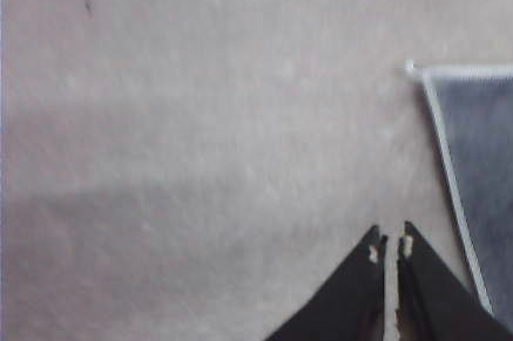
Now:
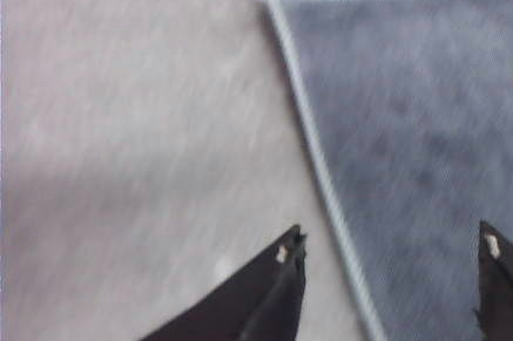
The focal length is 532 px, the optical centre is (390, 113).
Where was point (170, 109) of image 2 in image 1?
[344, 163]
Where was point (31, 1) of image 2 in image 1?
[254, 80]
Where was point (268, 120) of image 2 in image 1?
[418, 177]
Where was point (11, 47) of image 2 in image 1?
[239, 112]
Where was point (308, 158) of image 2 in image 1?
[450, 212]
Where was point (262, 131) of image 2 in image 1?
[413, 186]
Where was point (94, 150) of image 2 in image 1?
[288, 190]
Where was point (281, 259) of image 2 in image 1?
on the gripper
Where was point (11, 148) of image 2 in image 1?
[234, 184]
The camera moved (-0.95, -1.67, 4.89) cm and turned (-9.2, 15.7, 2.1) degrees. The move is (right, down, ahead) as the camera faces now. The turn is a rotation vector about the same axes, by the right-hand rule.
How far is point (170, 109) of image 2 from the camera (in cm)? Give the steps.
Match in image 1: (344, 163)
Lens distortion: small
Corrected for the turn = (344, 163) rotated by (9.2, -15.7, -2.1) degrees = (190, 82)
Disparity in y = 82 - 109 = -27 px
Pixels from centre = 82 - 113 = -31 px
Depth = (focal length * move down - pixels from centre * move ahead) / disparity = (532 * (-1.67) - (-31) * 4.89) / (-27) = (-888.44 - (-151.59)) / (-27) = -736.85 / (-27) = 27.3 cm
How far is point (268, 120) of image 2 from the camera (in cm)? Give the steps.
Match in image 1: (418, 177)
Lens distortion: small
Corrected for the turn = (418, 177) rotated by (9.2, -15.7, -2.1) degrees = (271, 93)
Disparity in y = 93 - 120 = -27 px
Pixels from centre = 93 - 113 = -20 px
Depth = (focal length * move down - pixels from centre * move ahead) / disparity = (532 * (-1.67) - (-20) * 4.89) / (-27) = (-888.44 - (-97.8)) / (-27) = -790.64 / (-27) = 29.3 cm
